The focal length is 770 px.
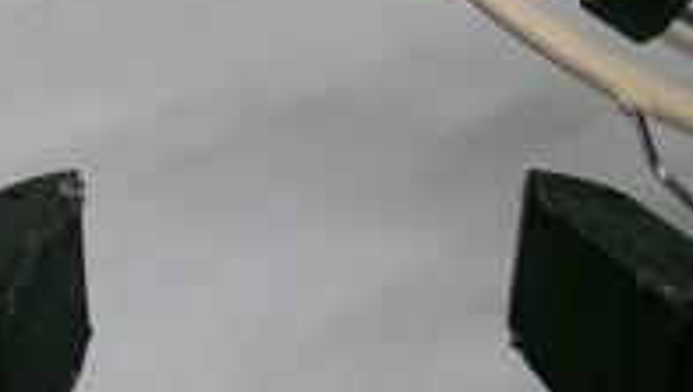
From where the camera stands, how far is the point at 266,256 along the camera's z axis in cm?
27.9

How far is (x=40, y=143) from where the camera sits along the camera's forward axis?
0.305 metres

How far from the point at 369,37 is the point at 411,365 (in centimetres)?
20.4

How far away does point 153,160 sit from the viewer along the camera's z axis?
1.009 feet

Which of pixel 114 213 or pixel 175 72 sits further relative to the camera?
pixel 175 72

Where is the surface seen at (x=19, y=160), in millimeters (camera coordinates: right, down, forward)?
(-131, -14, 294)

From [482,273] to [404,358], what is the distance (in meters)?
0.053

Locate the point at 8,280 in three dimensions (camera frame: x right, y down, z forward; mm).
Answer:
(-34, 8, 73)

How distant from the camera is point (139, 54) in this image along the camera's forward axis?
1.191 ft

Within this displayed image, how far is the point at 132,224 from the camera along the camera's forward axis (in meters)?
0.280

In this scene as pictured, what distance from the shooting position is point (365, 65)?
0.385 m

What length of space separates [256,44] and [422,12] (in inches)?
4.00

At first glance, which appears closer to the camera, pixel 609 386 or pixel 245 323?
pixel 609 386

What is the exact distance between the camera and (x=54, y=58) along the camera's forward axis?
35.0 centimetres

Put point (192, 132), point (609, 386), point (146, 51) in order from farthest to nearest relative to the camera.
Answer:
point (146, 51)
point (192, 132)
point (609, 386)

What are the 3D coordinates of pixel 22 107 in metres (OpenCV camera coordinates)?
(-0.141, -0.039, 0.320)

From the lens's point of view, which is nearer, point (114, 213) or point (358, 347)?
point (358, 347)

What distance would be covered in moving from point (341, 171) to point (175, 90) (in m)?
0.089

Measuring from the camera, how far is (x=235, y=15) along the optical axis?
402mm

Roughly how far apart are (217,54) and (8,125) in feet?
0.354

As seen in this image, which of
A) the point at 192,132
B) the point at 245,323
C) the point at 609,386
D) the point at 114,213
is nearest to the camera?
the point at 609,386

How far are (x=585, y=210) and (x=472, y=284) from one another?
0.638ft

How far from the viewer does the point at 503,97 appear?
38.1 cm
